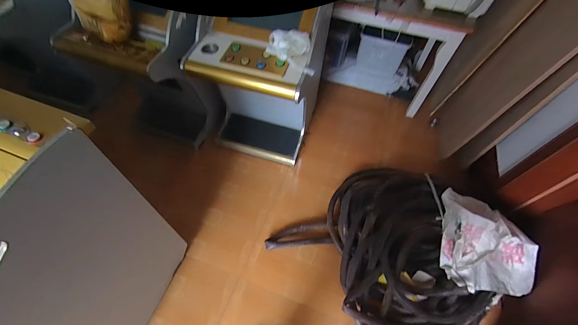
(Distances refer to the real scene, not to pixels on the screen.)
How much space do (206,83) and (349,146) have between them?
1.02 meters

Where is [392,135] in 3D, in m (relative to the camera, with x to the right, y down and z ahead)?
(0.740, -0.194, 1.810)

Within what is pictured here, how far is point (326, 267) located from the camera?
1.23 metres

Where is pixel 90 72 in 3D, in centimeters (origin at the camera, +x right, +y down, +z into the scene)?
(-143.0, -64.9, 182.3)

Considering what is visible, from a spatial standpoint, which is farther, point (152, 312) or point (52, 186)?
point (152, 312)

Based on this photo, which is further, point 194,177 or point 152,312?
point 194,177

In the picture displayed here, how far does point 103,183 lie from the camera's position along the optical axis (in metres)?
0.69

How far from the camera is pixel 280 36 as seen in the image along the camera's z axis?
1114 millimetres

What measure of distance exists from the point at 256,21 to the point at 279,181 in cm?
86.4

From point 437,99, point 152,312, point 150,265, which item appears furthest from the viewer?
point 437,99

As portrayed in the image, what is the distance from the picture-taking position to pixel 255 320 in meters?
1.12

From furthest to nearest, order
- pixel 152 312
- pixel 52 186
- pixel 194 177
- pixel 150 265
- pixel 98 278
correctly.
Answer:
1. pixel 194 177
2. pixel 152 312
3. pixel 150 265
4. pixel 98 278
5. pixel 52 186

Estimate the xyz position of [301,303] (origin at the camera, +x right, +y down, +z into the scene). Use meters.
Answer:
(0.059, 0.649, 1.168)

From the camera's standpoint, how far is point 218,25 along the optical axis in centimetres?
121.0

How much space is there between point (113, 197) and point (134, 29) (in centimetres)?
99.7

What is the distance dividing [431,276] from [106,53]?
1837 millimetres

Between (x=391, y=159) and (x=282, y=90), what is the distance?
1.01 metres

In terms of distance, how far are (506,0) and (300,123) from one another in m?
1.42

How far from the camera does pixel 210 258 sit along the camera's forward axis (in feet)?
4.03

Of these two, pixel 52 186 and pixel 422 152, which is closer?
pixel 52 186

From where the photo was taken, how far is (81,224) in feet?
2.15

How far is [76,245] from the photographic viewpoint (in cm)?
65.2

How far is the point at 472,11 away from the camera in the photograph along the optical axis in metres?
1.31
